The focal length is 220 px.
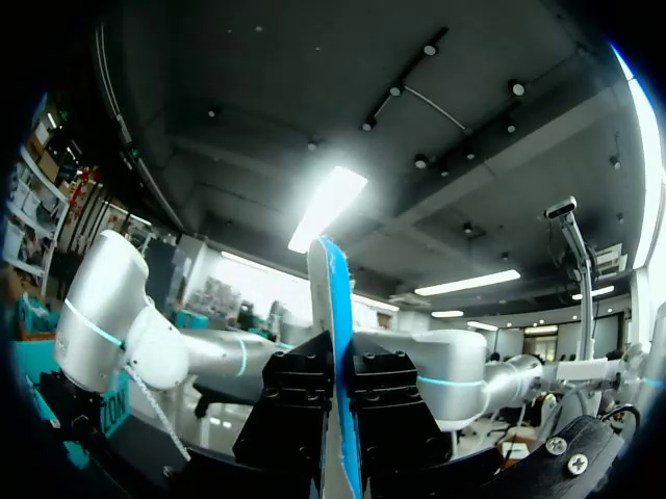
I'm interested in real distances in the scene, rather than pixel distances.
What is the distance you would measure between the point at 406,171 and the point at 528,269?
340.6cm

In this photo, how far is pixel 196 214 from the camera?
4276 millimetres

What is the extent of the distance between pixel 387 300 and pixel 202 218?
5019 mm

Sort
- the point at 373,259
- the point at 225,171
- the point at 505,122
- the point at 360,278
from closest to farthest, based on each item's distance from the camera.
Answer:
1. the point at 505,122
2. the point at 225,171
3. the point at 373,259
4. the point at 360,278

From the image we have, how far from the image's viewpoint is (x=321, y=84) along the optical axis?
5.269ft

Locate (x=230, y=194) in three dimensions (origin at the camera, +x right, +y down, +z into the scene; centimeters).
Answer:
(-201.2, -112.7, 361.9)

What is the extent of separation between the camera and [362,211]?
3.26 meters

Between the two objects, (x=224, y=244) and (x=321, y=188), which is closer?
(x=321, y=188)

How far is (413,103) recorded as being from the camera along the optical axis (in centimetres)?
156.2

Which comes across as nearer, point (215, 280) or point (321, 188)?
point (321, 188)

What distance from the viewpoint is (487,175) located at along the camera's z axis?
1587mm

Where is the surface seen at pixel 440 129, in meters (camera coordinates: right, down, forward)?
(0.984, -1.226, 1.716)

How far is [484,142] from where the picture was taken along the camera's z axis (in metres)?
1.49

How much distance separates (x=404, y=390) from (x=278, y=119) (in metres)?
2.65

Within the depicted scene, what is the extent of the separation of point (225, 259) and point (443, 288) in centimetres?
506.7

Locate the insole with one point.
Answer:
[333,312]

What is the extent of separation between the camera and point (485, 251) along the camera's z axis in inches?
127.55

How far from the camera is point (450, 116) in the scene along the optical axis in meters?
1.54
